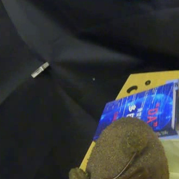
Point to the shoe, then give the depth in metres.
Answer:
(124, 168), 0.117 metres

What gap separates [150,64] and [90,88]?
0.369 metres

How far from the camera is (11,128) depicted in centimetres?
79.1

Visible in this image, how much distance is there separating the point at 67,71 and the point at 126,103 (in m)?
0.489

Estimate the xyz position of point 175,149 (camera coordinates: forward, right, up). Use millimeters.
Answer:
(242, 134, -111)

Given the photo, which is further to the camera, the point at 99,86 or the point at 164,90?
the point at 99,86

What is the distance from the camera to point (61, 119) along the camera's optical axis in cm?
92.8

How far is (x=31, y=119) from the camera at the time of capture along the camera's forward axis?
85.4 centimetres

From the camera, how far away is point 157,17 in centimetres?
54.0

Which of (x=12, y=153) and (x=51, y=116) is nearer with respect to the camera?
(x=12, y=153)

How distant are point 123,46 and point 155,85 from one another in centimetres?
23.5

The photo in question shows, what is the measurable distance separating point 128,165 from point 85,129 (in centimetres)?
88.2

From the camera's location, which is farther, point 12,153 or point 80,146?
point 80,146

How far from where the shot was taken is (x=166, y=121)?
14.47 inches

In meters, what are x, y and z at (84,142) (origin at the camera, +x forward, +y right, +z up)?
(0.960, -0.043, -0.330)

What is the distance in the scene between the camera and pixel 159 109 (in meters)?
0.416

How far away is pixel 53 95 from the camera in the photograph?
0.929m

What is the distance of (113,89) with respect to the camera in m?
0.939
